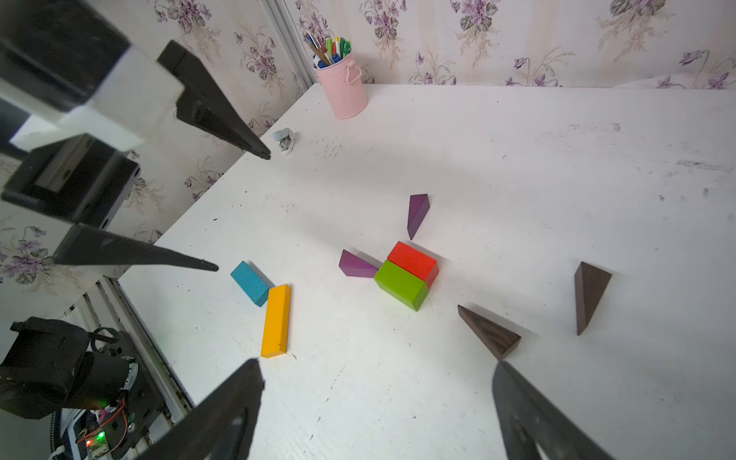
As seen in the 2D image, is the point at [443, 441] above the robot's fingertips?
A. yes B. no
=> B.
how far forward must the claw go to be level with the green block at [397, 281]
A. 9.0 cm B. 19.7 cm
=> B.
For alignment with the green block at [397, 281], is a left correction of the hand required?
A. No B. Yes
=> A.
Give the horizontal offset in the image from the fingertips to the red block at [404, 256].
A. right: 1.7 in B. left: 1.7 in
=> A.
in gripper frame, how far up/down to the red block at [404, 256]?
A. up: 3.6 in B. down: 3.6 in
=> B.
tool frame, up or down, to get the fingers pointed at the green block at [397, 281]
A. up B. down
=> B.
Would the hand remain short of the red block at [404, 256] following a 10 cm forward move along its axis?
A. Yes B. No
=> A.
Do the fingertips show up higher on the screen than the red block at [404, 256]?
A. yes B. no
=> B.
